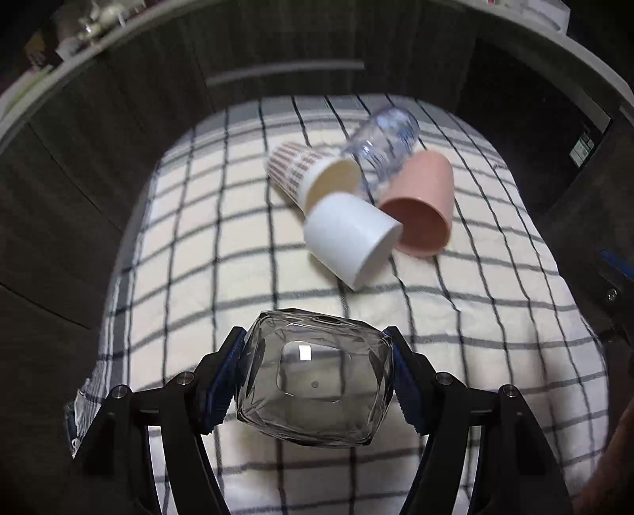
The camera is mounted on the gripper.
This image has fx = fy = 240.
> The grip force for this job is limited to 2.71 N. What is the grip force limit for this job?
The grip force limit is 2.71 N.
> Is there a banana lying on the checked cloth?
No, there isn't.
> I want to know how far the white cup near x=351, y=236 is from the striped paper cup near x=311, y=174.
It comes to 7.0 centimetres.
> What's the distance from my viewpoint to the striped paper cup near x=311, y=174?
Roughly 20.0 centimetres.
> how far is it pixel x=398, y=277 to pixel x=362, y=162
roughly 12.0 centimetres
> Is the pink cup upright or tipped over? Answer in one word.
Tipped
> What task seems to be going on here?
The gripper seems to be picking up or placing a clear glass among a group of cups.
